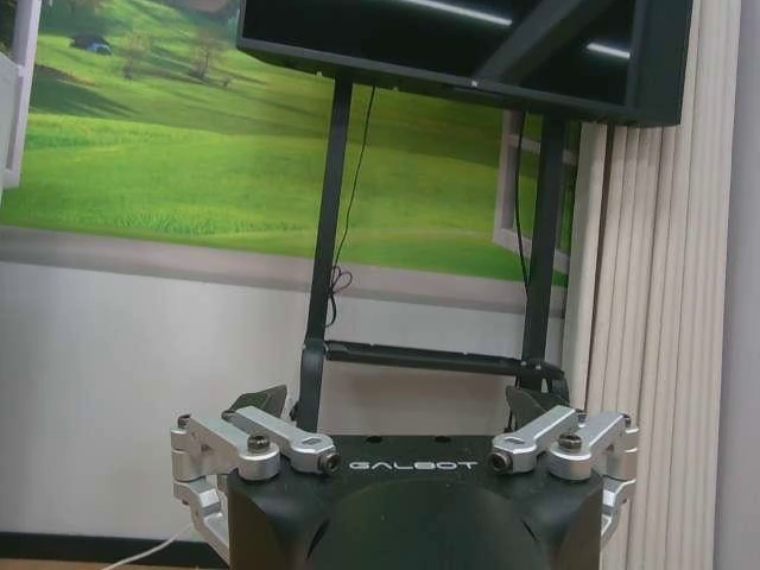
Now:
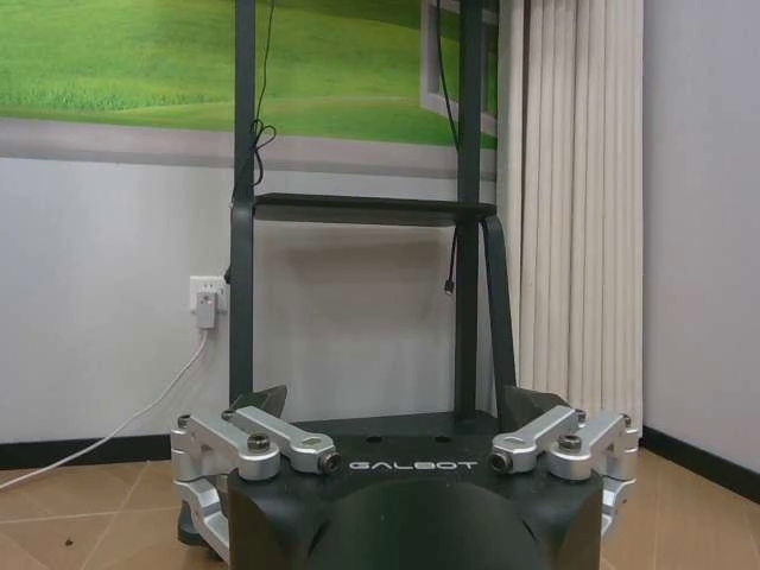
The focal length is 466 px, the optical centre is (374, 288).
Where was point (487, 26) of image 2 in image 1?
[566, 166]
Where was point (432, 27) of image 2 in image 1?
[511, 167]
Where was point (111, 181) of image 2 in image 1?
[196, 298]
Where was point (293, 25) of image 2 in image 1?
[377, 162]
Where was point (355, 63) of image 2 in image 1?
[433, 198]
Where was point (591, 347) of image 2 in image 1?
[655, 509]
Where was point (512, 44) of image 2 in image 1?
[591, 195]
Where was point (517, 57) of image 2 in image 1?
[595, 208]
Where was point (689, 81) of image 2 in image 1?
out of view
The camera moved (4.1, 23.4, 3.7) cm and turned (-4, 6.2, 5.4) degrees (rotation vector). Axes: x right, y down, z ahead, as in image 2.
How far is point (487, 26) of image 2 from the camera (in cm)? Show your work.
Match in image 1: (566, 166)
Lens distortion: small
Without the rotation = (566, 166) rotated by (4, -6.2, -5.4) degrees = (499, 121)
Shift in y = 121 - 26 = 95 px
Pixels from centre = 121 - 288 = -167 px
Depth = (focal length * move down - pixels from centre * move ahead) / shift = (466 * 23.4 - (-167) * 3.7) / 95 = (10904.4 - (-617.9)) / 95 = 11522.3 / 95 = 121.3 cm
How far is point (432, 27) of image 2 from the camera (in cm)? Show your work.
Match in image 1: (511, 167)
Lens distortion: small
Without the rotation = (511, 167) rotated by (4, -6.2, -5.4) degrees = (447, 125)
Shift in y = 125 - 27 = 98 px
Pixels from centre = 125 - 288 = -163 px
Depth = (focal length * move down - pixels from centre * move ahead) / shift = (466 * 23.4 - (-163) * 3.7) / 98 = (10904.4 - (-603.1)) / 98 = 11507.5 / 98 = 117.4 cm
